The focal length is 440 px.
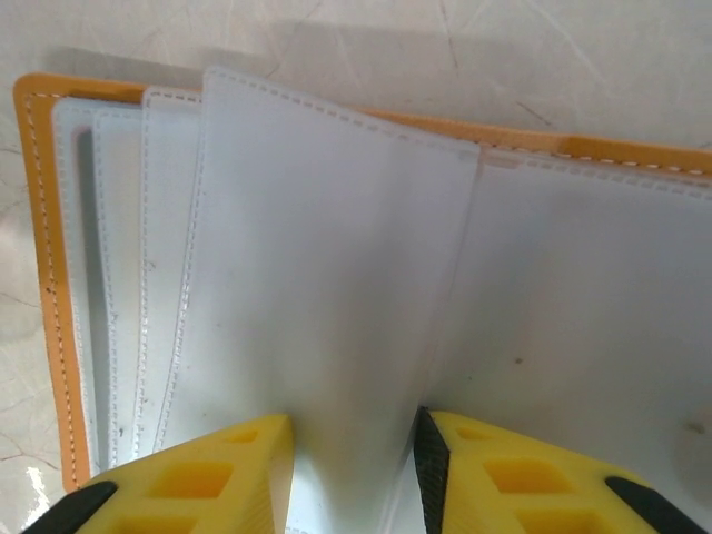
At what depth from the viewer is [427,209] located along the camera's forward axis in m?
0.070

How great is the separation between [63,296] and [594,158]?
0.351 feet

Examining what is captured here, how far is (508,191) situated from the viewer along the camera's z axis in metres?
0.070

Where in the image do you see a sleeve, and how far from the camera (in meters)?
[323, 278], 0.076 meters

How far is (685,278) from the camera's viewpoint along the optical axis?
67mm

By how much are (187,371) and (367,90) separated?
0.065 m

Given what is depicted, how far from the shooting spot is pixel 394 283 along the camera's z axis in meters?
0.074

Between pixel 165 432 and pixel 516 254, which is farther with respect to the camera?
pixel 165 432

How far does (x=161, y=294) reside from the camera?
0.085 m

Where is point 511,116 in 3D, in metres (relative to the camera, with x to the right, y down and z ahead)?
(0.027, -0.026, 0.074)

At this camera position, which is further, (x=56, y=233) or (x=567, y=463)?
(x=56, y=233)

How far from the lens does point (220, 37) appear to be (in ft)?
0.266

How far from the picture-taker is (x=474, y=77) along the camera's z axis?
0.074 meters

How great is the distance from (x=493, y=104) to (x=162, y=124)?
5.7 centimetres

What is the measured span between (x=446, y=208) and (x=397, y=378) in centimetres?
3.2

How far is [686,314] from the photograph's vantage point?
68 mm

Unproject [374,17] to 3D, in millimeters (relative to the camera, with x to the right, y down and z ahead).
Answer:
(4, -43, 74)
